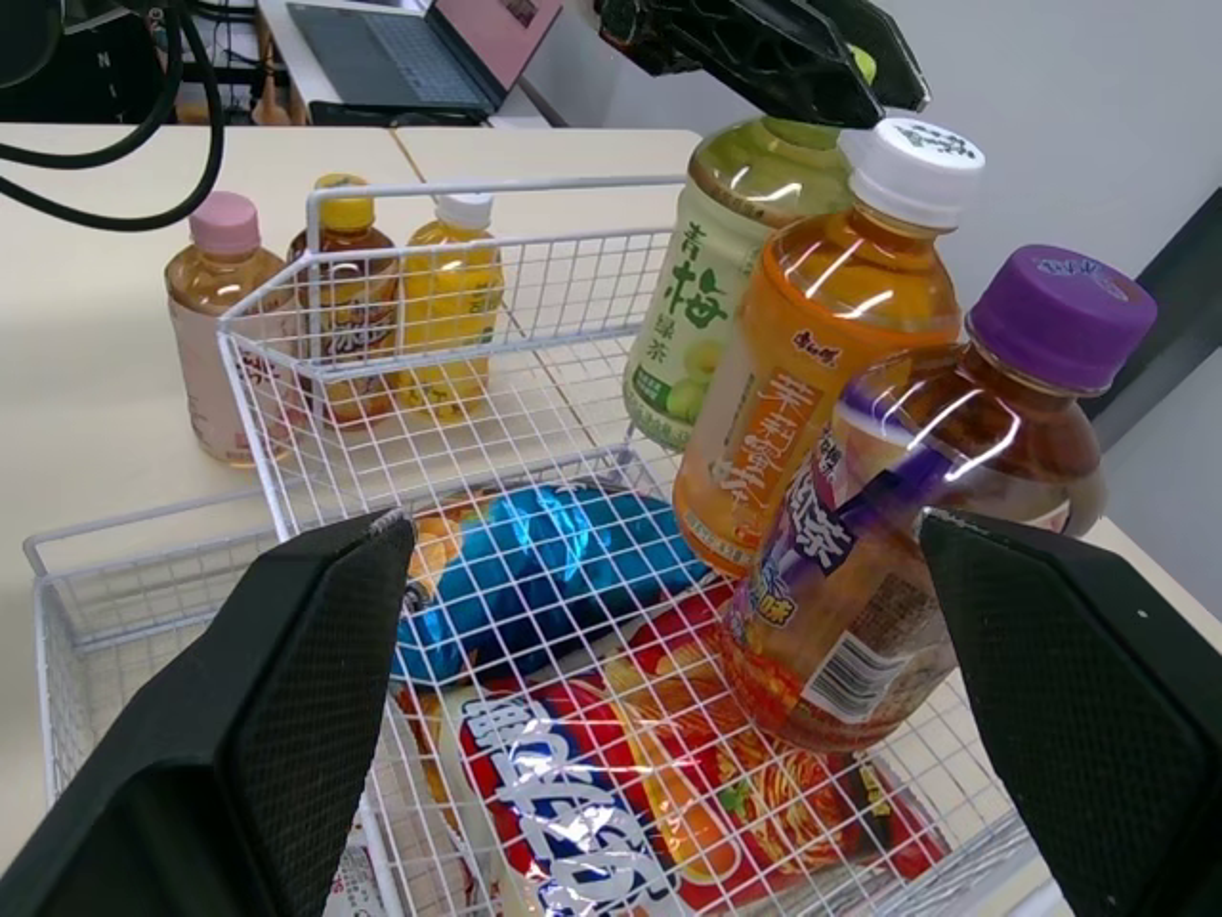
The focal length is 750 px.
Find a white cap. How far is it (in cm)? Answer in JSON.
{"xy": [919, 172], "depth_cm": 19.3}
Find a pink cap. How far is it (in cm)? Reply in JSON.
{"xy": [222, 220], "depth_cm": 36.0}
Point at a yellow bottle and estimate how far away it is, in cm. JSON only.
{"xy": [455, 285], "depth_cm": 43.3}
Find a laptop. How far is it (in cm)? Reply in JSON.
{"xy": [417, 65], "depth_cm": 121.0}
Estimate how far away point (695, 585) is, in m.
0.370
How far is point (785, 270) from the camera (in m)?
0.226
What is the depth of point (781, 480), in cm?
26.3
